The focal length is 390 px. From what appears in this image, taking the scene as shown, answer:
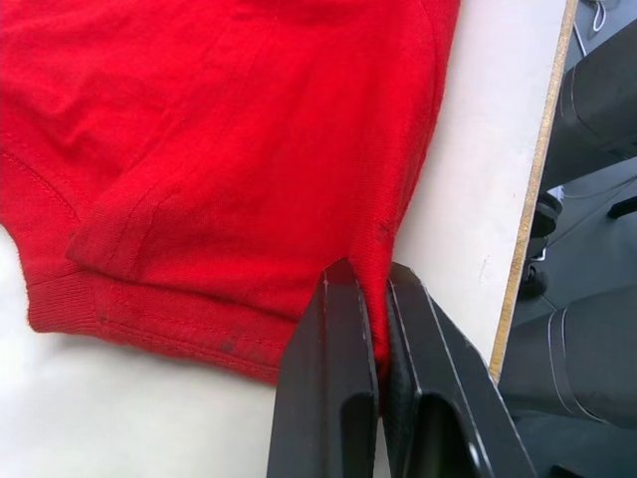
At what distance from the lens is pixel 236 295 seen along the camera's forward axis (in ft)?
0.328

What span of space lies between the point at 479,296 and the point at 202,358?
73 millimetres

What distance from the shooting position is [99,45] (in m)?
0.145

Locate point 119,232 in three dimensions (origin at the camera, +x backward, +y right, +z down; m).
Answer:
(-0.102, -0.052, -0.002)

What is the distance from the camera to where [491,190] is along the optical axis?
114 millimetres

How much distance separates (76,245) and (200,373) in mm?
48

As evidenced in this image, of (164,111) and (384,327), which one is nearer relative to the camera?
(384,327)

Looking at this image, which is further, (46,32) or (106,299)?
(46,32)

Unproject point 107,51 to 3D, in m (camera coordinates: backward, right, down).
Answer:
(-0.144, -0.078, -0.070)

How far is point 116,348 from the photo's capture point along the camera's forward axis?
0.110m

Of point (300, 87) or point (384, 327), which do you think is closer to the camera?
point (384, 327)

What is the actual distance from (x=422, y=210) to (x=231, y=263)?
0.057m

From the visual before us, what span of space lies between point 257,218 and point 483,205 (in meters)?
0.065

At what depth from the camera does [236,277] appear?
0.102 meters

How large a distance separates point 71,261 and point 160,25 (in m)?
0.098

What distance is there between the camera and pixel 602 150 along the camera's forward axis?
0.344 metres

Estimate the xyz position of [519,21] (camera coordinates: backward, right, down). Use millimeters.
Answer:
(-137, 72, -78)

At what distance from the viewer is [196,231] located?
10.6 centimetres

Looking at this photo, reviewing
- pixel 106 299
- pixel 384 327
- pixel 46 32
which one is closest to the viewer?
pixel 384 327

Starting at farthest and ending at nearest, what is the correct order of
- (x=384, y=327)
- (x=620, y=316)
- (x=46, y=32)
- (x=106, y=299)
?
(x=620, y=316) → (x=46, y=32) → (x=106, y=299) → (x=384, y=327)

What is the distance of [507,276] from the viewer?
0.344 ft

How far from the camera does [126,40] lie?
14.6 cm

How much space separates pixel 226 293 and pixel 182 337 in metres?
0.015
